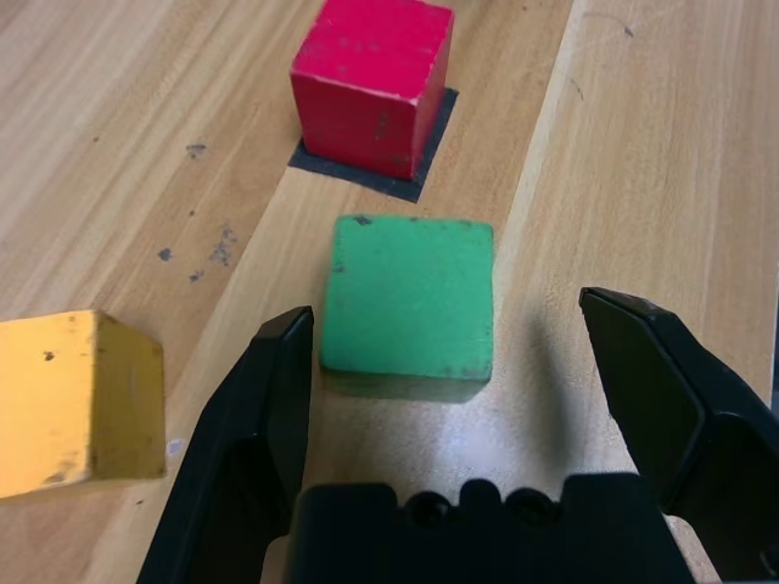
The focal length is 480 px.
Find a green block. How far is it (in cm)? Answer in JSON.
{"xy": [412, 293], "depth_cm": 11.7}
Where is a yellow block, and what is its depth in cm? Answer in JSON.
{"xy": [76, 399], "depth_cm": 10.7}
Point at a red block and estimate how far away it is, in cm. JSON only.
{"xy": [373, 83], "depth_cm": 13.9}
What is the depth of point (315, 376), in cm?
14.8
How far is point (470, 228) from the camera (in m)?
0.12
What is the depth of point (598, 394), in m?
0.15
